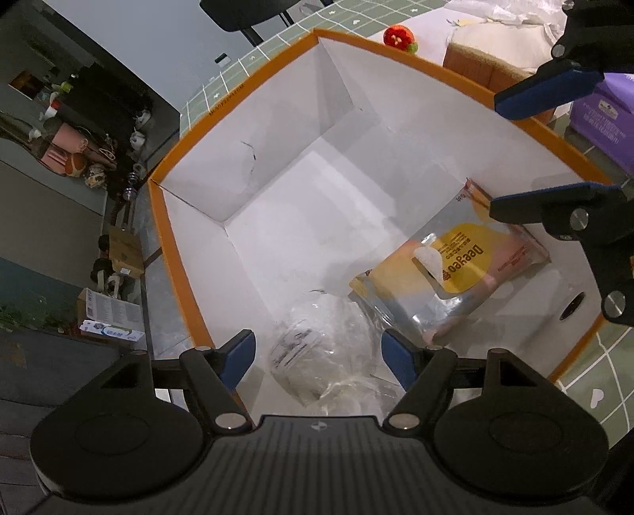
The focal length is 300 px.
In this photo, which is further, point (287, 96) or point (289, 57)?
point (287, 96)

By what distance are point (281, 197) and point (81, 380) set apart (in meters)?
1.493

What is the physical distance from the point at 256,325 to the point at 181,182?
15.8 cm

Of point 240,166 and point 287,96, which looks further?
point 240,166

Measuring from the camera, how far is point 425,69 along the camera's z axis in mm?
150

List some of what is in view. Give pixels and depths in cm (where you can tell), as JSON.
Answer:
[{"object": "yellow label", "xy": [456, 269], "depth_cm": 18.4}, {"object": "orange-rimmed white box", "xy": [170, 253], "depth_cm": 18.8}, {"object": "purple pack", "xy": [606, 123]}]

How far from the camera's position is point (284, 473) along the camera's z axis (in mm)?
45

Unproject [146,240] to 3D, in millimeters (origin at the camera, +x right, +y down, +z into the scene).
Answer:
(-1145, -152, 1729)

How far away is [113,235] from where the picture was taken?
1515 millimetres

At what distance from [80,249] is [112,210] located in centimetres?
48.8

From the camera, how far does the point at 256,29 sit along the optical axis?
4.541 ft

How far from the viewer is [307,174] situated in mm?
299

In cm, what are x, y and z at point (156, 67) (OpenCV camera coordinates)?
(-101.9, -123.6, 134.8)

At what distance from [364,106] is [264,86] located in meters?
0.108

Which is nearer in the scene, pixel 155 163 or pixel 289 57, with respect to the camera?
pixel 289 57

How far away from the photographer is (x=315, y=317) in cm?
17.4

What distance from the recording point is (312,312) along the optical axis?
0.579 feet

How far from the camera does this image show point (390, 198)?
0.825 feet
